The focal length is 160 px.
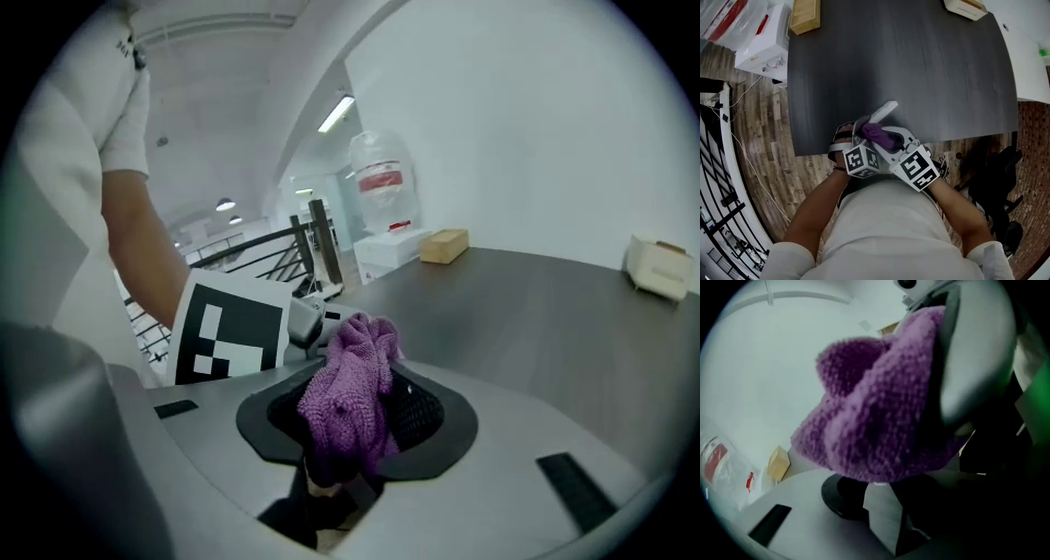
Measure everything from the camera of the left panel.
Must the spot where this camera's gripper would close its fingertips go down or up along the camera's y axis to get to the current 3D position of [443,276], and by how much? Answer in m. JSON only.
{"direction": "up", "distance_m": 0.058}

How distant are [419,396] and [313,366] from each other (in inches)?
2.45

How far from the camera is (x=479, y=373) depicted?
174 millimetres

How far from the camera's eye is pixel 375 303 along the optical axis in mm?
417

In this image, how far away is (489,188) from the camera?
473 mm

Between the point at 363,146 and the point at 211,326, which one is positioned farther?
the point at 363,146

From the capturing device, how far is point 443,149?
537mm

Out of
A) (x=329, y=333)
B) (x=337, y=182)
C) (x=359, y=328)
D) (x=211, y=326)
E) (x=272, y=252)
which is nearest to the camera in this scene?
(x=211, y=326)

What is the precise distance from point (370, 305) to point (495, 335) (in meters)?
0.278

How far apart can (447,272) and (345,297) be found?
1.087 feet

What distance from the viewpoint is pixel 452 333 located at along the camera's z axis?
258 mm

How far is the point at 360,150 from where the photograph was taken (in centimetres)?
58.8

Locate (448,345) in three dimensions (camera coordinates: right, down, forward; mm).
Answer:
(150, 110, 237)

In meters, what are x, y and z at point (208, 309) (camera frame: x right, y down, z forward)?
(-0.071, 0.015, 0.062)

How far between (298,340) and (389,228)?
68.5 cm

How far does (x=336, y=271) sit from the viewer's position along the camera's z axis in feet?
7.416

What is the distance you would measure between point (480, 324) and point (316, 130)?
4003 millimetres

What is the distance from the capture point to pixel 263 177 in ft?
10.907

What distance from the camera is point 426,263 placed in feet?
1.928

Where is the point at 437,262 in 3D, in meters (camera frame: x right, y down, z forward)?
(0.288, -0.057, 0.549)

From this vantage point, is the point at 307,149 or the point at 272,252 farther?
the point at 307,149

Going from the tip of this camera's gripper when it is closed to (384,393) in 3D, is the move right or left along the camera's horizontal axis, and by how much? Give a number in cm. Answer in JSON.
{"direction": "right", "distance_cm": 2.3}

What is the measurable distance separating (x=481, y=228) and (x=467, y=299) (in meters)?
0.435

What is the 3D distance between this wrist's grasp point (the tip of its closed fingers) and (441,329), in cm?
23.5

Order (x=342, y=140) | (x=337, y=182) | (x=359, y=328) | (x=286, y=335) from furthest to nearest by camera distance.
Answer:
(x=337, y=182) > (x=342, y=140) > (x=359, y=328) > (x=286, y=335)

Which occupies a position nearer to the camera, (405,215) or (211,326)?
(211,326)

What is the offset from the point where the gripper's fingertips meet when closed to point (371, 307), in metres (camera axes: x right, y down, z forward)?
(0.042, 0.022, 0.297)
